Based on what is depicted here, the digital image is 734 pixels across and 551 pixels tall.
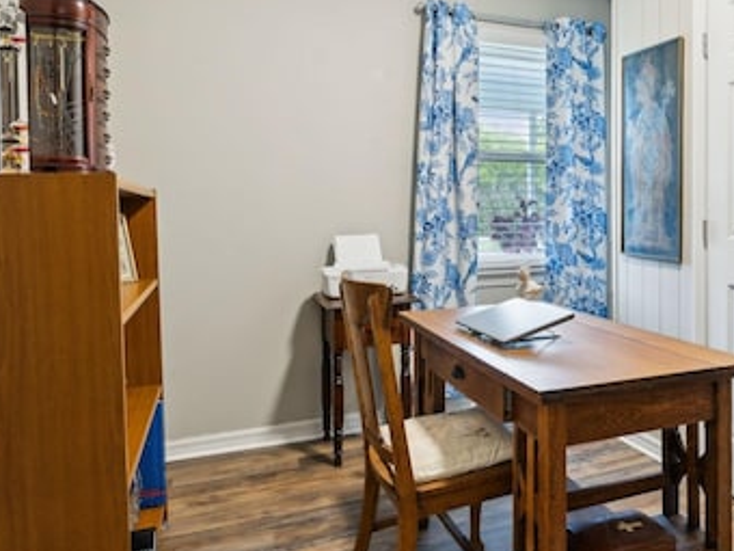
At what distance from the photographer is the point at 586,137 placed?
3.43m

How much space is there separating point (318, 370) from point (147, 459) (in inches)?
45.5

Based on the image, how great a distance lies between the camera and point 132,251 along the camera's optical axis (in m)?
2.52

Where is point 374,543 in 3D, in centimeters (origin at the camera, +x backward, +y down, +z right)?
(-229, 93, 5)

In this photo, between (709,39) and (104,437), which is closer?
(104,437)

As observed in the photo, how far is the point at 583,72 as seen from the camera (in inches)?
135

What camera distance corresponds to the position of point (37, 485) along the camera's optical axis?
143 cm

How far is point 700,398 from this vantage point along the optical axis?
1.42 meters

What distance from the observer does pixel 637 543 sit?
1.48 m

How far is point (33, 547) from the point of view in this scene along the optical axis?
1.45m

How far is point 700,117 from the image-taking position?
7.90ft

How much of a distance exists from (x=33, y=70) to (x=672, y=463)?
197 cm

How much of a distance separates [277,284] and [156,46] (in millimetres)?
1236

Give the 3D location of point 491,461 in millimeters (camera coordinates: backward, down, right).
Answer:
(-1683, 495, 341)

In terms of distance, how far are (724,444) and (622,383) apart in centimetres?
36

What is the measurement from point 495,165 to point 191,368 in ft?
6.29

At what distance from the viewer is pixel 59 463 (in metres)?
1.44

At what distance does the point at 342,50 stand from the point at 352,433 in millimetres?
1983

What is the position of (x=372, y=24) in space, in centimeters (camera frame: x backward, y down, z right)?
(-327, -132, 4)

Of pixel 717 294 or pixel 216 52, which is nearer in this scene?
pixel 717 294

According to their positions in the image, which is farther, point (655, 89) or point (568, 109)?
point (568, 109)

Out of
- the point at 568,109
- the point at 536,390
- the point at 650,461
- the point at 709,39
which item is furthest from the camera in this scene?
the point at 568,109

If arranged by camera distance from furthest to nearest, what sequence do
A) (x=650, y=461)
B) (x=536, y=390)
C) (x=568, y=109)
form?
(x=568, y=109) → (x=650, y=461) → (x=536, y=390)
